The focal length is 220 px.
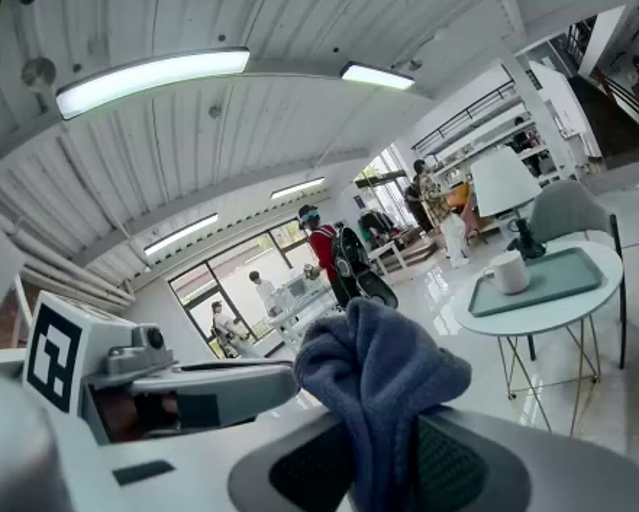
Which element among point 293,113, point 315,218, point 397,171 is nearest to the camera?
point 315,218

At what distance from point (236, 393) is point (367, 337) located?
0.279 ft

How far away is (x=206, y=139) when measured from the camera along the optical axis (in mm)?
2351

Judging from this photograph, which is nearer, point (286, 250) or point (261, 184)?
point (261, 184)

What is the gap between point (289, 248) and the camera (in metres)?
5.129

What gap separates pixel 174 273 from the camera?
432.9 centimetres

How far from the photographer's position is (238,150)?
2.847 m

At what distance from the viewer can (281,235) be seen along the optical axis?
5.168 meters

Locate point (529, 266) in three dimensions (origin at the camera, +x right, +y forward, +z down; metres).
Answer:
(0.617, 0.465, 0.006)

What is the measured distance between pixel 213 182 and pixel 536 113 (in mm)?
4616

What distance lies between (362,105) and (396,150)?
6.897 ft

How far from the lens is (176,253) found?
14.348ft

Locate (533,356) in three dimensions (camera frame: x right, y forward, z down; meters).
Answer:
(1.092, 0.705, 0.496)

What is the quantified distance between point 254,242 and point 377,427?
17.232 feet

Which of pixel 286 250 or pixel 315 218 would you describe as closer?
pixel 315 218

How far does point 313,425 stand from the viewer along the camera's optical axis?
69mm

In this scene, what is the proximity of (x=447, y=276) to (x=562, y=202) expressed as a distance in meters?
2.149

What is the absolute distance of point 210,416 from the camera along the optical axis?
0.104 meters

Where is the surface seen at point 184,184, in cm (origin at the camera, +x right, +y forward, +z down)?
(-180.6, 285.3, -96.1)

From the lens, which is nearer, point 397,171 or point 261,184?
point 261,184

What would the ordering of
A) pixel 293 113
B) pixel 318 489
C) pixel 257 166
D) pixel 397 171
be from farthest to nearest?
pixel 397 171
pixel 257 166
pixel 293 113
pixel 318 489

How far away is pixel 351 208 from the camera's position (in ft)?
16.330

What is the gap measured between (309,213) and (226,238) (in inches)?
136.32
